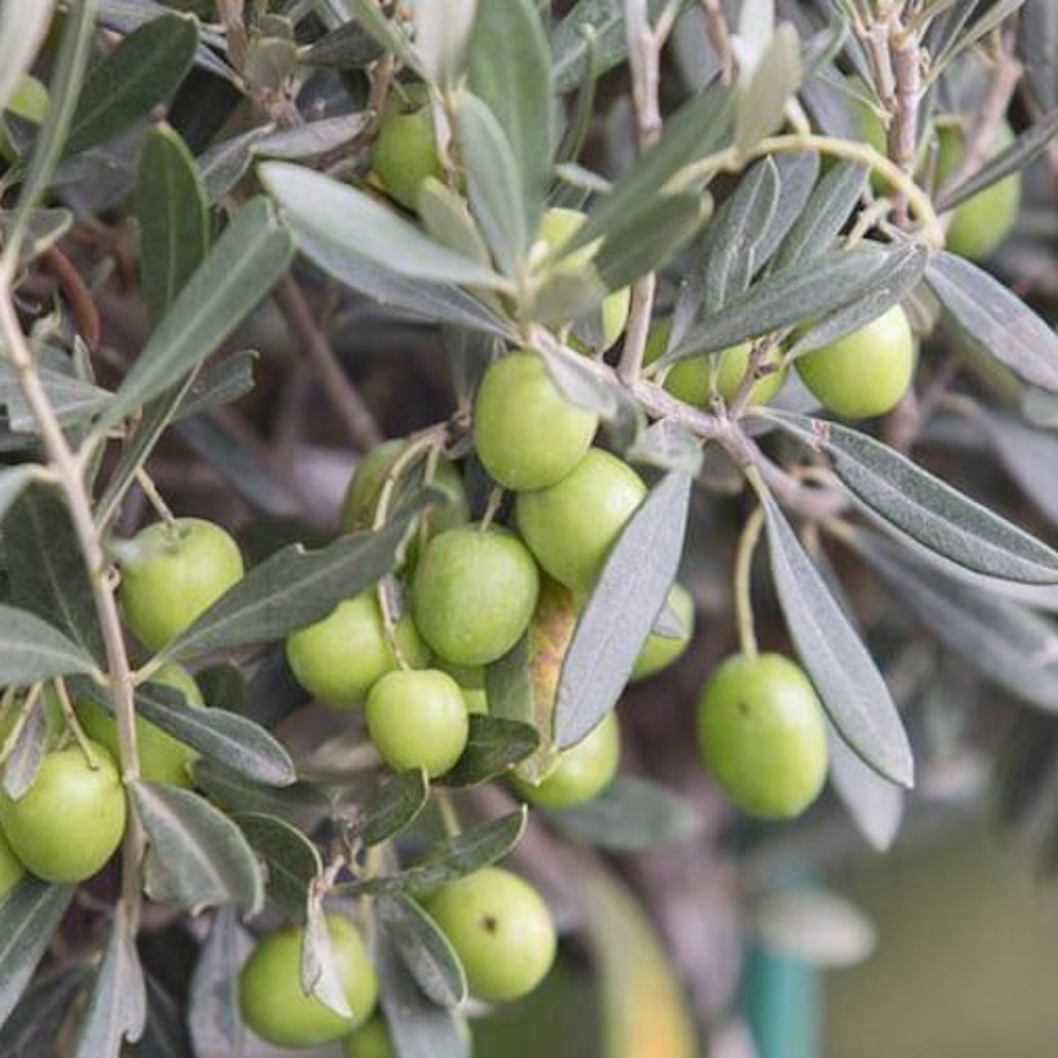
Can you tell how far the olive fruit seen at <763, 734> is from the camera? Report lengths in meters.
0.395 m

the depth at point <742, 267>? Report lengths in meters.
0.364 m

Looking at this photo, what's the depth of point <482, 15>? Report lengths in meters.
0.336 m

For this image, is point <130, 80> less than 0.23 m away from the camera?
No

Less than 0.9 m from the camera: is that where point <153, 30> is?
Yes

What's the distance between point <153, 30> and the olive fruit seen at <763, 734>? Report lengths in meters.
0.124 m

